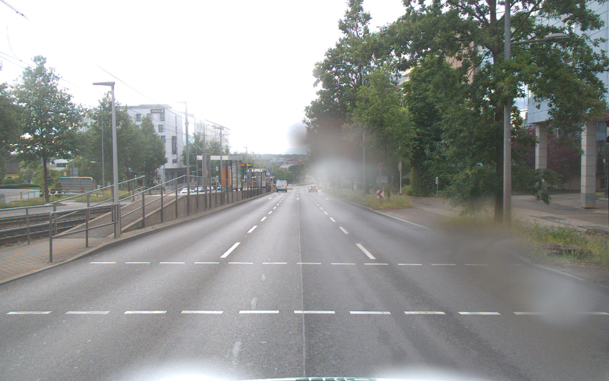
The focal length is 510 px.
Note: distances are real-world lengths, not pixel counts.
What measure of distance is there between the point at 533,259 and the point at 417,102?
39377 mm

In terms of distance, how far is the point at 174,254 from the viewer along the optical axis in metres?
11.8

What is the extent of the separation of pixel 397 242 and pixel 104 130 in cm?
6759

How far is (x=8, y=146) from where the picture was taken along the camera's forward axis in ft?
135

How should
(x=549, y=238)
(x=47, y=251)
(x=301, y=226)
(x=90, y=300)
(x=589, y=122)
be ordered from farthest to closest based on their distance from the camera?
(x=301, y=226) > (x=589, y=122) > (x=549, y=238) > (x=47, y=251) > (x=90, y=300)

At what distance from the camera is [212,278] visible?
8.71 m

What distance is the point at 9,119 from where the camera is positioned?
40.6 m

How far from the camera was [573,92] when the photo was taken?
1307cm

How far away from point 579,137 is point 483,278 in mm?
7334

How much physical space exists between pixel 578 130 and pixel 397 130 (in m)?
21.5

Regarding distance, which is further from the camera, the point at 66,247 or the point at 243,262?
the point at 66,247

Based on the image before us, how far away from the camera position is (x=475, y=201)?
53.7ft

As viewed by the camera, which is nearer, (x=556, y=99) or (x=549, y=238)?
(x=549, y=238)

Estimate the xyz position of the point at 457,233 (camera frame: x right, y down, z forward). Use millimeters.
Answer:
(4678, 1385, 16217)

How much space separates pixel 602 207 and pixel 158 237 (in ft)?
105

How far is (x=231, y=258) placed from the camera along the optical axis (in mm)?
11069

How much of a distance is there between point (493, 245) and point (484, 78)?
6467mm

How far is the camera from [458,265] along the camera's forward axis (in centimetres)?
1034

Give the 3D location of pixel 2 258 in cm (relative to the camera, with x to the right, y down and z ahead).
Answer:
(-646, 143, 1075)

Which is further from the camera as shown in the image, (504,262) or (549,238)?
(549,238)

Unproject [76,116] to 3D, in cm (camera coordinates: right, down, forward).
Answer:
(-2470, -719, 5425)

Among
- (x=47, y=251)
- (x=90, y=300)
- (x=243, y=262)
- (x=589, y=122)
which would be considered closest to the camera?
(x=90, y=300)

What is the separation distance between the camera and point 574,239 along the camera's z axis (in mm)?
12934
